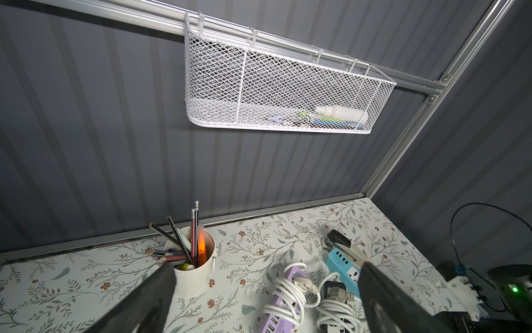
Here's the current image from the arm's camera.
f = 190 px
How should the TCP move, along its own three axes, to reach the pen cup? Answer in millimeters. About 142 mm to the left, 261 mm down and 168 mm forward.
